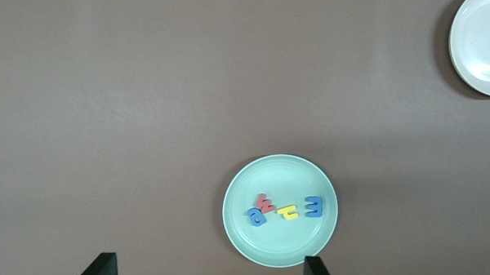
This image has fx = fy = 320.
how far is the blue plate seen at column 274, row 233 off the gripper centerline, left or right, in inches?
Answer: 3.5 right
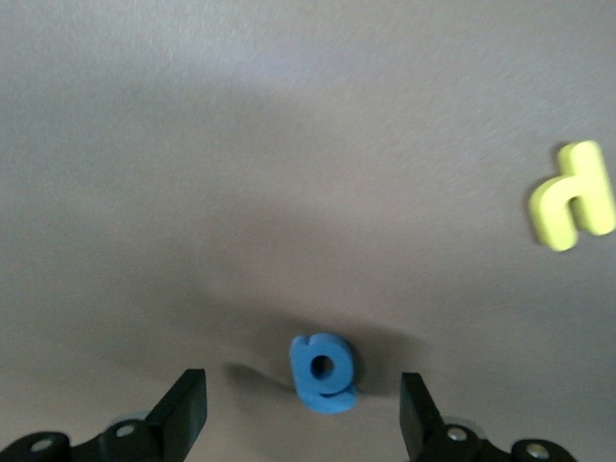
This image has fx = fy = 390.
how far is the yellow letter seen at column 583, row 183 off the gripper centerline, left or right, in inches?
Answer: 3.8 right
